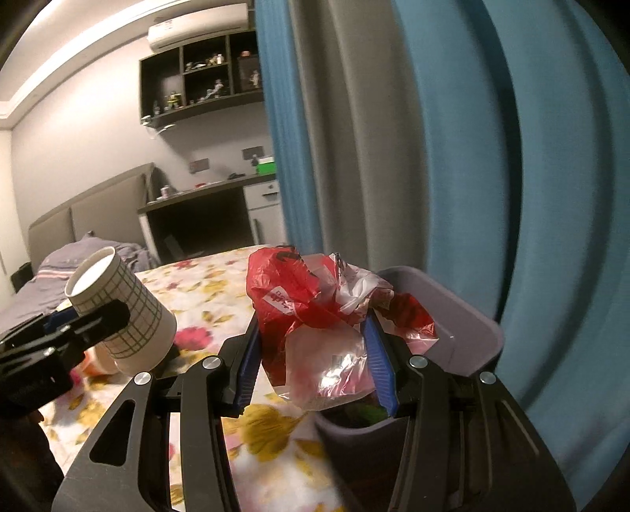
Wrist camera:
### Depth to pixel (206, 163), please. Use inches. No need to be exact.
Approximately 68 in.

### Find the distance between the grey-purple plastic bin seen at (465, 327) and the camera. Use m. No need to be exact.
Maybe 0.29 m.

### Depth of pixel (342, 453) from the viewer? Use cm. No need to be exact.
Looks like 17 cm.

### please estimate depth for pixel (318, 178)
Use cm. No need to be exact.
The depth is 49 cm.

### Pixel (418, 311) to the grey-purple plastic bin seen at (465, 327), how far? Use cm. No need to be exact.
Somewhere around 25 cm.

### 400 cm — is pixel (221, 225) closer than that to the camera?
Yes.

